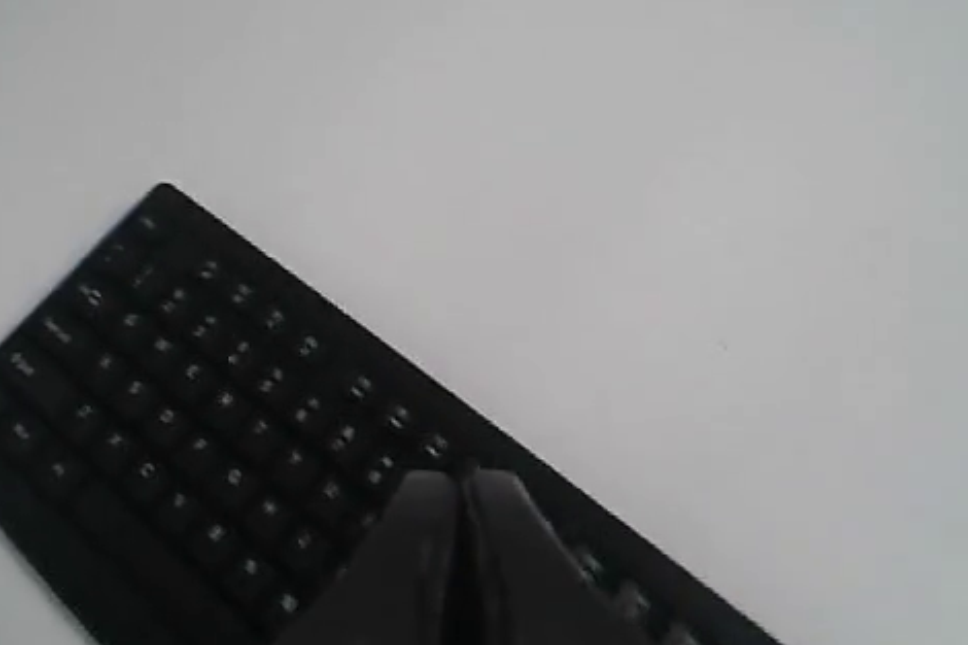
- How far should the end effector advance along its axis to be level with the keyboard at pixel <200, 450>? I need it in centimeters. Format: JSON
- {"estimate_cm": 24.3}
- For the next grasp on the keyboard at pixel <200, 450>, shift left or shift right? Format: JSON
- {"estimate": "left"}
